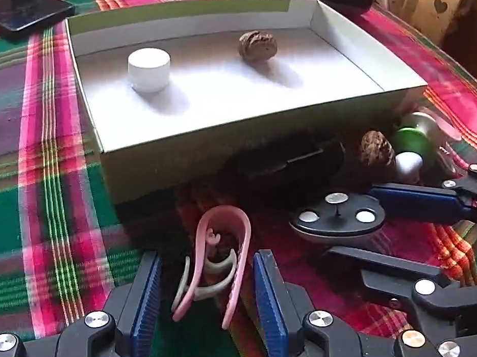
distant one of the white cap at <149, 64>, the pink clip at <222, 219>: white cap
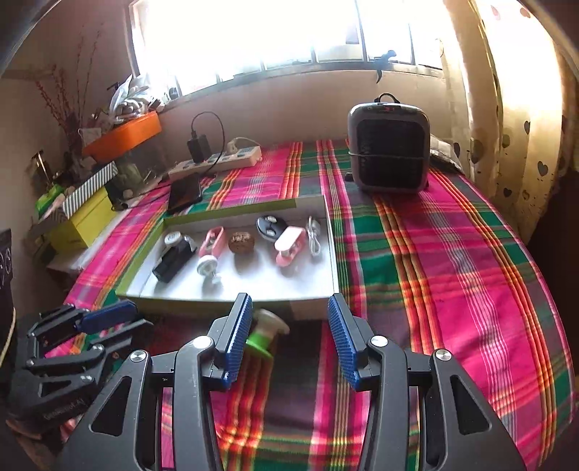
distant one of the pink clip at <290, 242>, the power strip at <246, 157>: power strip
